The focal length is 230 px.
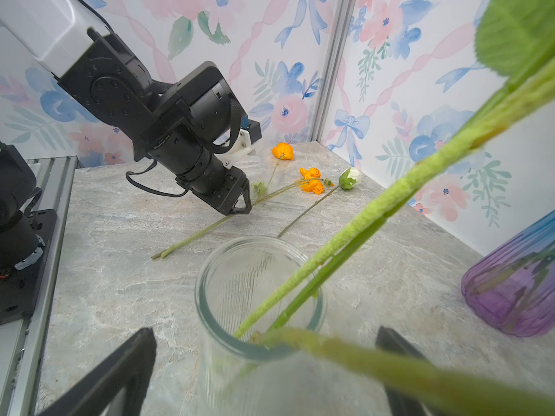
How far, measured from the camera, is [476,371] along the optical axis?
1.024ft

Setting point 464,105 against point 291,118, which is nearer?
point 464,105

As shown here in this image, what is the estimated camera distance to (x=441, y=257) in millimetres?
470

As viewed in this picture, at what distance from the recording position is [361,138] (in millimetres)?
725

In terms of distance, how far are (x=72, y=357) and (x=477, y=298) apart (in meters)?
0.553

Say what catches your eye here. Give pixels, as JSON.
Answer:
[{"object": "clear vase", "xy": [257, 243]}]

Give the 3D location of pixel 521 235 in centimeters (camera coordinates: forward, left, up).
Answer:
(34.8, -34.3, -3.6)

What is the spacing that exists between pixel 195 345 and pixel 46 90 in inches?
22.43

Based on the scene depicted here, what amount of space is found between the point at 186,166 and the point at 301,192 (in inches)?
13.00

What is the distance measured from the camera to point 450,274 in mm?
437

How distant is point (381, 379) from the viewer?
0.096 m

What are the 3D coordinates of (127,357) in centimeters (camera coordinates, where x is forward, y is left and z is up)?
(7.4, 5.0, -4.6)

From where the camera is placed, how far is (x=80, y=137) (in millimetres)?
529

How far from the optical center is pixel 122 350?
0.253 feet

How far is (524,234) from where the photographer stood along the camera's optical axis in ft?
1.133

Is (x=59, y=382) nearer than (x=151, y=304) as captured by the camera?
Yes

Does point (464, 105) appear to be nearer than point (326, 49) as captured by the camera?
Yes

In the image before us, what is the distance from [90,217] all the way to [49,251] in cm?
8.5
